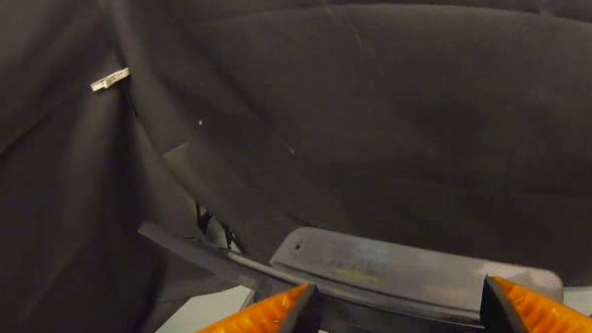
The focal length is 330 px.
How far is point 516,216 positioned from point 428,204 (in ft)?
0.623

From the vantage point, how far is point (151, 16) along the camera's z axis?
2.194 feet

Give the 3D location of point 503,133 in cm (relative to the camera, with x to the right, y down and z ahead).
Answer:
(32.9, -6.2, 45.2)

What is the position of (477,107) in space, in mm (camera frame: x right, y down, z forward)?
(278, -108, 451)

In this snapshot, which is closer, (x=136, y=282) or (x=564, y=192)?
(x=564, y=192)

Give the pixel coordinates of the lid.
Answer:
(403, 268)

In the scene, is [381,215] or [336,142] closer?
[336,142]

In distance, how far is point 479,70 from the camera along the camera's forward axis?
0.411m

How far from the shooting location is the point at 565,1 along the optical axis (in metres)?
0.274

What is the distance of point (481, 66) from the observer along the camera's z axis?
0.406 metres

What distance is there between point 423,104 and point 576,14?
0.297 metres

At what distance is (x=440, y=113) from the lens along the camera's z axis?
493 mm

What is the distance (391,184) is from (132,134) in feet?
2.360

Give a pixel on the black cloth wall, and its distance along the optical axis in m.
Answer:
(454, 107), 0.473 m

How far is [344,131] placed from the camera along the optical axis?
62.0 cm

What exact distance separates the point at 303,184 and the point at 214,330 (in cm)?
68.2

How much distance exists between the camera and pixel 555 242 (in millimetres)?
538

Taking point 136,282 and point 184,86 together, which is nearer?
point 184,86

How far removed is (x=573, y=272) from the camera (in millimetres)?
571
